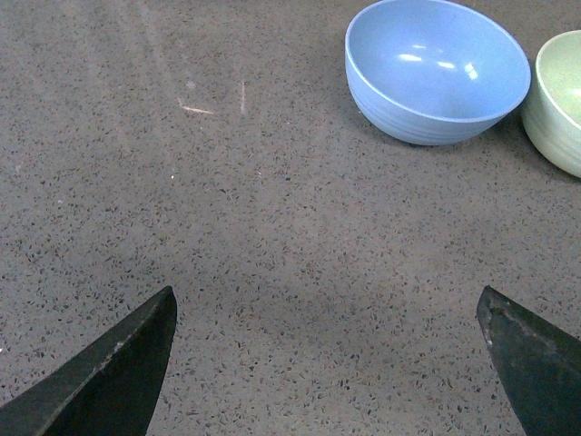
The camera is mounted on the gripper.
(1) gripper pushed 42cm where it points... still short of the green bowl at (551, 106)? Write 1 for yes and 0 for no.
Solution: 0
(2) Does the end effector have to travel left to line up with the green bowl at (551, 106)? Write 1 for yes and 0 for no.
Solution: 0
